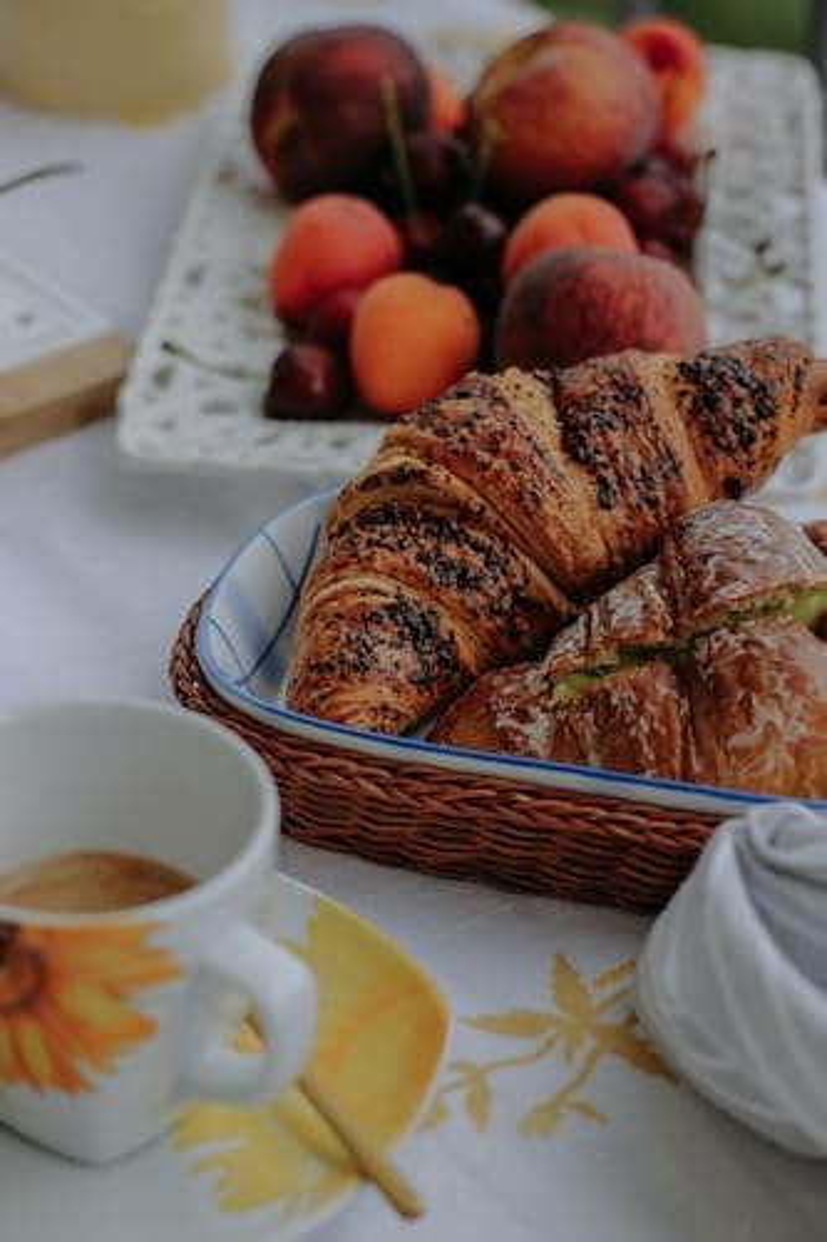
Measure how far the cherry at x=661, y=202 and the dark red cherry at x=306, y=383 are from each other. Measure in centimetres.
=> About 16.0 centimetres
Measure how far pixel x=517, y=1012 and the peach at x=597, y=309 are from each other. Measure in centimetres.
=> About 25.3 centimetres
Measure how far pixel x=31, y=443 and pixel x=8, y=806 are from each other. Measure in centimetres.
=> About 26.4 centimetres
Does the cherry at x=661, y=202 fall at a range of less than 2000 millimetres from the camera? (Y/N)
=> Y
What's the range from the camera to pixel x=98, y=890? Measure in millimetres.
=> About 638 millimetres
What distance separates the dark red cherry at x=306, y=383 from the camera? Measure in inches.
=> About 34.7 inches
